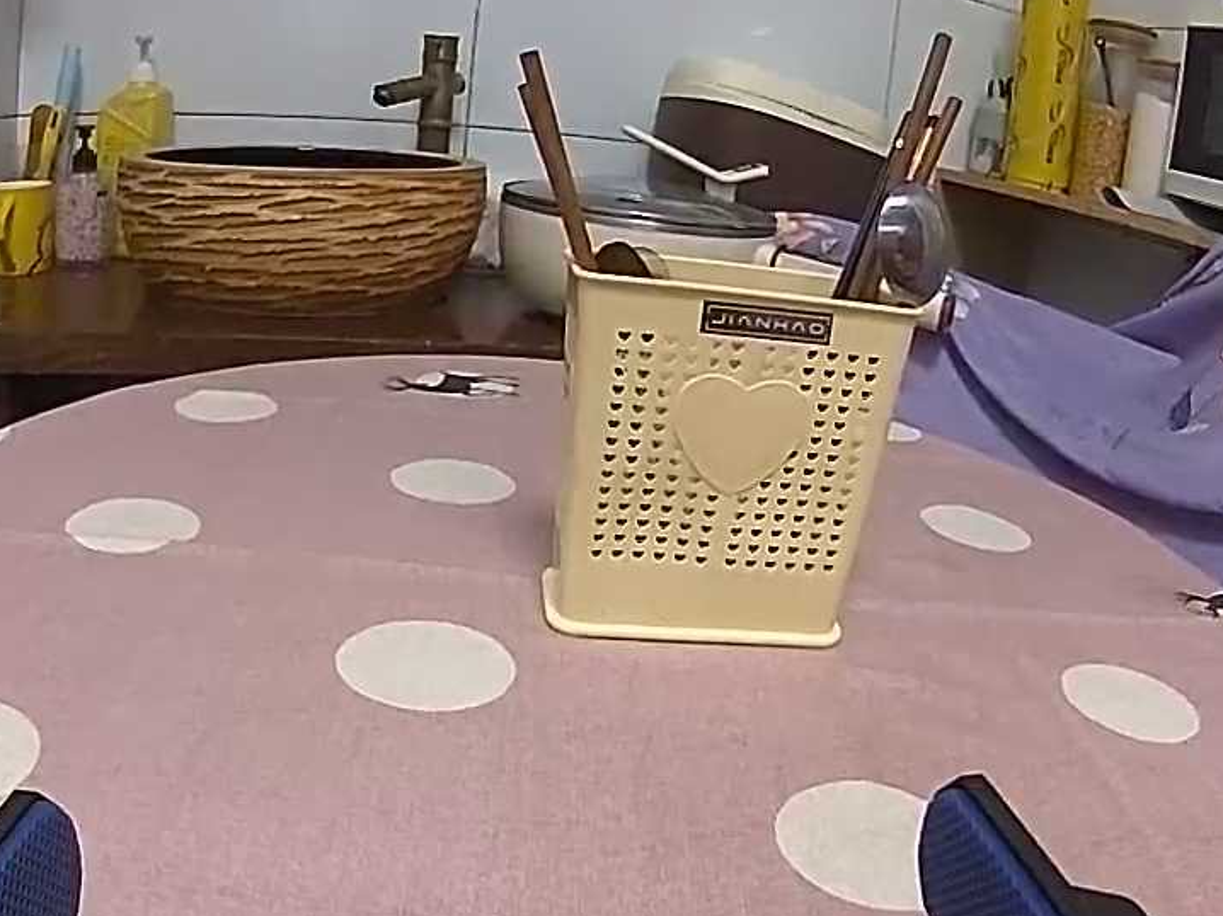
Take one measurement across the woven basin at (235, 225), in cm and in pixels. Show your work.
Real size ≈ 35.2 cm
Edges: (120, 229), (477, 229)
Size in pixels = 477 − 120 = 357 px
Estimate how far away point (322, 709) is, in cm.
37.7
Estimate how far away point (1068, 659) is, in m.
0.447
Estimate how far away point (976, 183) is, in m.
1.311
